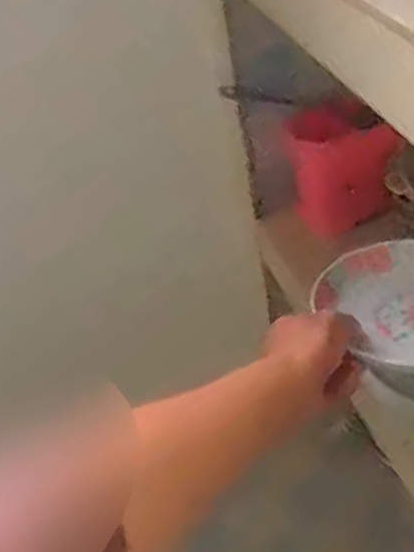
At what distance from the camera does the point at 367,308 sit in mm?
649

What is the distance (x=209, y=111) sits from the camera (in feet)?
2.921

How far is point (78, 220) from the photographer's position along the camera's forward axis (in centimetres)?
92.7

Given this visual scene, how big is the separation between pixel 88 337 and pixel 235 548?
0.337 metres

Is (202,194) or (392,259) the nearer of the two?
(392,259)

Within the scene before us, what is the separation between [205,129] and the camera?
90.5 centimetres

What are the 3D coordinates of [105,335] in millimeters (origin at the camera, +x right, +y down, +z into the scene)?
(-134, 79, 1031)

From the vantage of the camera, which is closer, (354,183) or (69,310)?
(354,183)

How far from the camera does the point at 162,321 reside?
1.049 meters

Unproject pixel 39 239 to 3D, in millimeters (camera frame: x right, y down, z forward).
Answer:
(-198, -46, 920)

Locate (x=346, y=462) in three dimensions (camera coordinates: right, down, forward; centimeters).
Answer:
(18.5, 24.5, 98.7)

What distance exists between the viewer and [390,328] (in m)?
0.626

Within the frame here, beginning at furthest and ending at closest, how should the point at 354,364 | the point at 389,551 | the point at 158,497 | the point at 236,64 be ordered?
the point at 389,551, the point at 236,64, the point at 354,364, the point at 158,497

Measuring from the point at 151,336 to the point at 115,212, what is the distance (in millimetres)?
200

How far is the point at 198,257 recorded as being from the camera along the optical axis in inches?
39.84

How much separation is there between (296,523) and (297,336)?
0.551 meters

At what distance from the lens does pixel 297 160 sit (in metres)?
0.931

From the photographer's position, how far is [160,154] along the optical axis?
0.910m

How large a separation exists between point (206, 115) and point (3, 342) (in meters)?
0.387

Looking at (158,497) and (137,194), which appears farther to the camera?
(137,194)

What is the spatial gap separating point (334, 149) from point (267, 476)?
1.448 ft

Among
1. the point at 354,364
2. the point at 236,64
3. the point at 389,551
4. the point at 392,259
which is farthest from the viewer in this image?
the point at 389,551

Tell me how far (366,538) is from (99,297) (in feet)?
1.520
